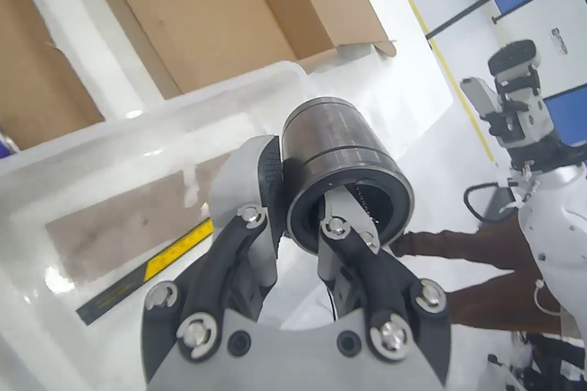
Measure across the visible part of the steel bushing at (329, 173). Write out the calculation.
Physical span ≈ 5.0 cm
Opposite edges: (283, 181), (396, 163)
Span in the image = √((396 − 283)² + (181 − 163)²) = 114 px
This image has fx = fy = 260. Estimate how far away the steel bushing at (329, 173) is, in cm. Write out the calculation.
Depth = focal length × physical span ÷ span in the image = 260 × 5.0 ÷ 114 = 11.4 cm
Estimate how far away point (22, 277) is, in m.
0.187
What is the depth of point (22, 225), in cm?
19.4
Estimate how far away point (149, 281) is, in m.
0.234
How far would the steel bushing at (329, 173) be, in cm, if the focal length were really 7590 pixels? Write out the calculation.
Depth = focal length × physical span ÷ span in the image = 7590 × 5.0 ÷ 114 = 332.9 cm
